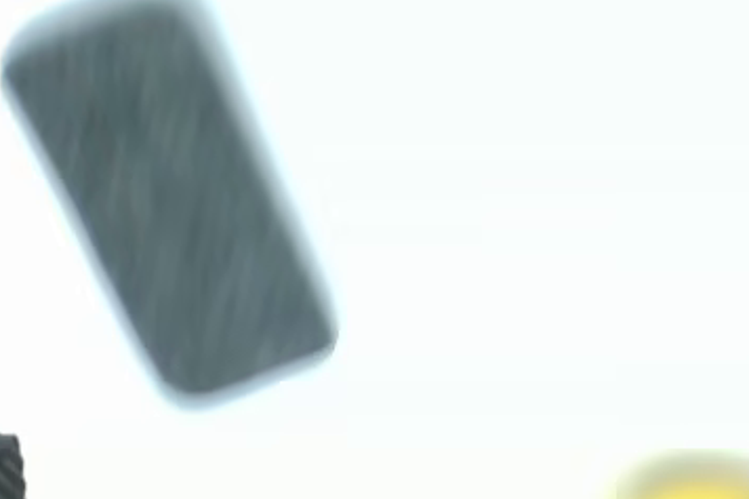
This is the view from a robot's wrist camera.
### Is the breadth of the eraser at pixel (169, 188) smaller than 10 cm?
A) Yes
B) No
A

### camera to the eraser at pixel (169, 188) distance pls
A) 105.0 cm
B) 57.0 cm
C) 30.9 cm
C

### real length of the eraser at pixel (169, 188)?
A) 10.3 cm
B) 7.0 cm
A

